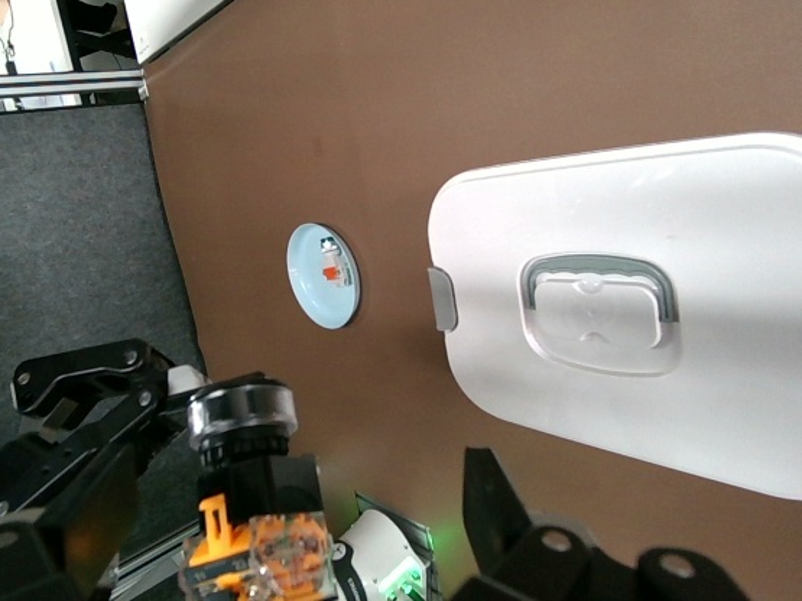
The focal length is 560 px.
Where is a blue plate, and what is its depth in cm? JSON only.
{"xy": [321, 265], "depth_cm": 93.7}
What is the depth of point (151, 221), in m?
1.456
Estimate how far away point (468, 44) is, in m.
0.636
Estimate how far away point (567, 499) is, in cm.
68.0
